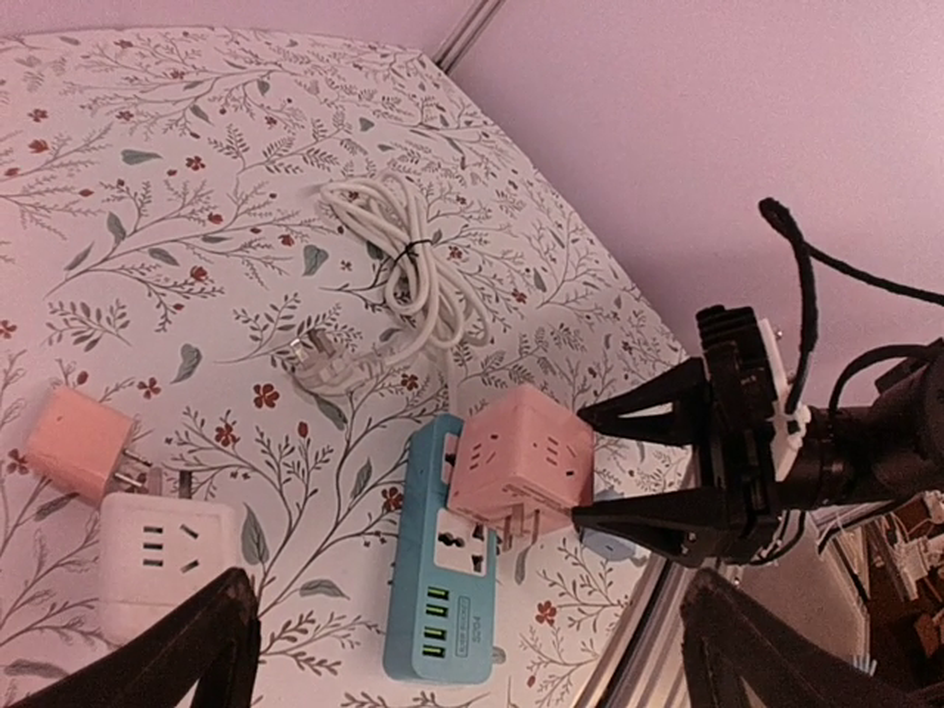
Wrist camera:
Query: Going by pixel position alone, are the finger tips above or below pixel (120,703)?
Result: Above.
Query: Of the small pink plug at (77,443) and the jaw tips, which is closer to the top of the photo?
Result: The small pink plug at (77,443).
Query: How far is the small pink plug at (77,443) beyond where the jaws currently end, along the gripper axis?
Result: 7.7 centimetres.
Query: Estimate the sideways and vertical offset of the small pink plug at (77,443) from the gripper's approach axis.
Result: 17.2 centimetres left, then 2.4 centimetres down.
